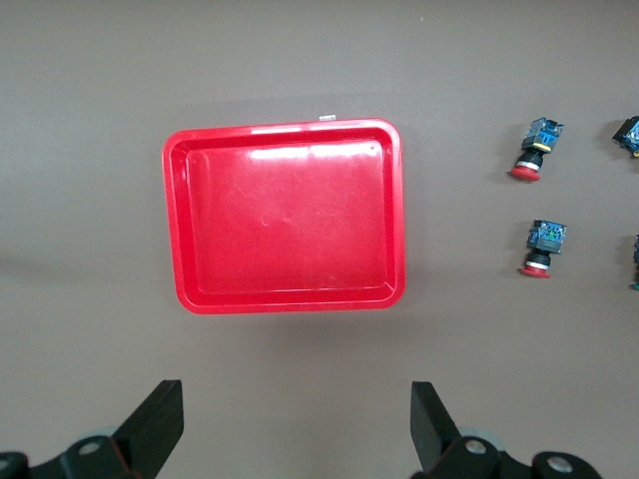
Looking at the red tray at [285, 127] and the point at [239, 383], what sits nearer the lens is the red tray at [285, 127].
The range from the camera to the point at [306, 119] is 54.7 cm.
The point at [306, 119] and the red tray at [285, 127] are 3.9 cm apart.
